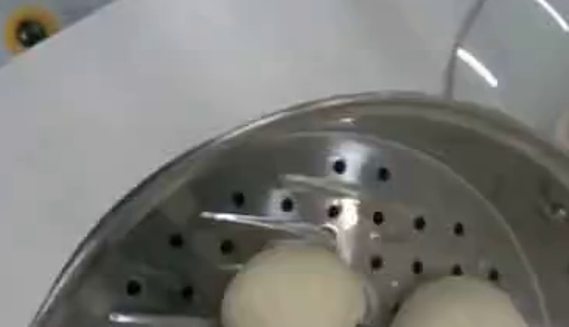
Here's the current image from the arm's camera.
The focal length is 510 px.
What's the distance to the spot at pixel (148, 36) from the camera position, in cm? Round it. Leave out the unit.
38
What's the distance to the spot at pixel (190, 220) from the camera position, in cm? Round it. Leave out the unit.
23
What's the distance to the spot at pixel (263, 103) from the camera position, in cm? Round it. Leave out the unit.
40
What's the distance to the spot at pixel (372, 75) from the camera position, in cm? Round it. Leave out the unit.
43
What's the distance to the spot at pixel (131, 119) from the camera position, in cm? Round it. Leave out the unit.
37
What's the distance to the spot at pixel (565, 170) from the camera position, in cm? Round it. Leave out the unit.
21
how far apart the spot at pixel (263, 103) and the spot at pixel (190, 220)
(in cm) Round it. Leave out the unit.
19
